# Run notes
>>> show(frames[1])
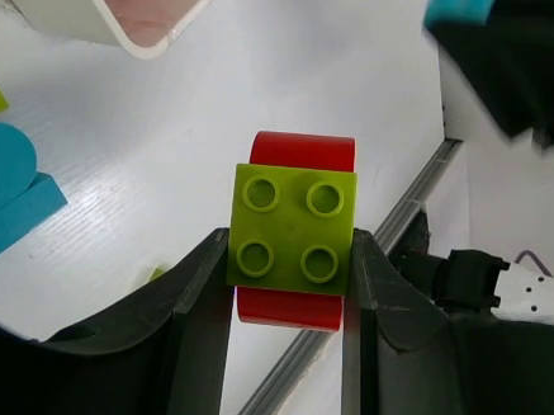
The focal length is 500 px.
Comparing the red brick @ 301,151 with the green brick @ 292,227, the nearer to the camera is the green brick.
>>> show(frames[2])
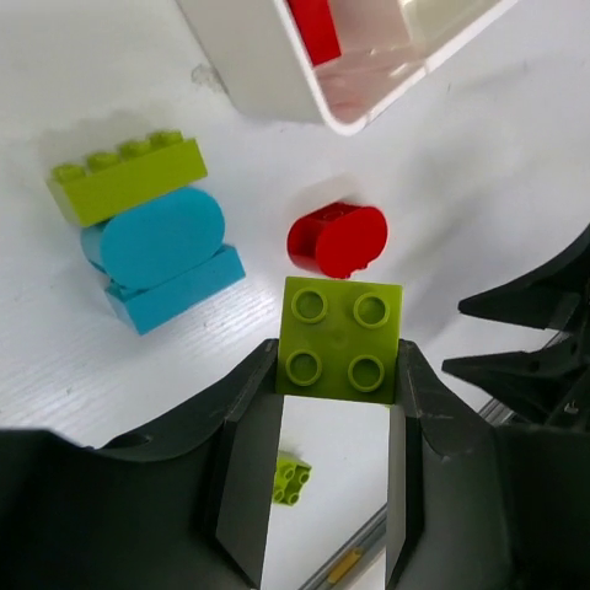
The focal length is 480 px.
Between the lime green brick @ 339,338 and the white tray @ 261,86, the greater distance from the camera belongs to the white tray.
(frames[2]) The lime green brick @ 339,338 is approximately 31 mm in width.
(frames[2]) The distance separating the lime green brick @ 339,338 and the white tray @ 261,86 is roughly 157 mm.
